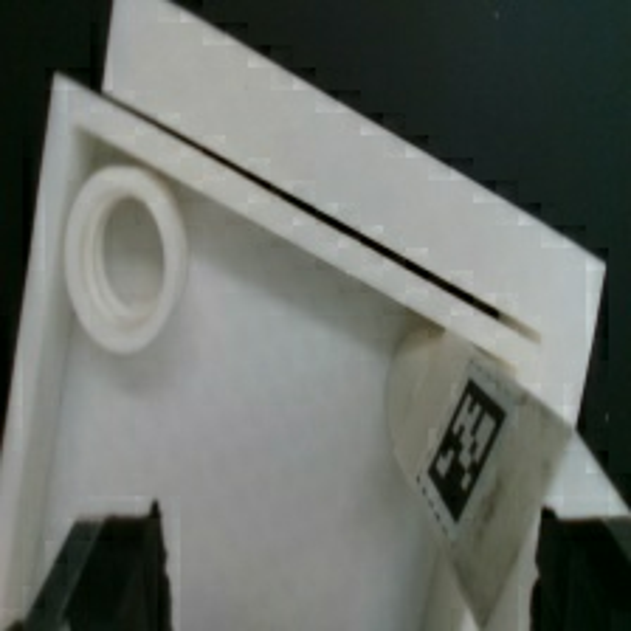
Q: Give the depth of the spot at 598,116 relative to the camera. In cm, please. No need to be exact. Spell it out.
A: eighteen centimetres
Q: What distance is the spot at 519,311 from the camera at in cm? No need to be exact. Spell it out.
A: fifteen centimetres
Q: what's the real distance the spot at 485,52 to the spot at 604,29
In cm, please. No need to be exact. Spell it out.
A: five centimetres
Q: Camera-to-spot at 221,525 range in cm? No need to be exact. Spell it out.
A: eighteen centimetres
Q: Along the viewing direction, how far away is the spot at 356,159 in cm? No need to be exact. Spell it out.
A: fourteen centimetres
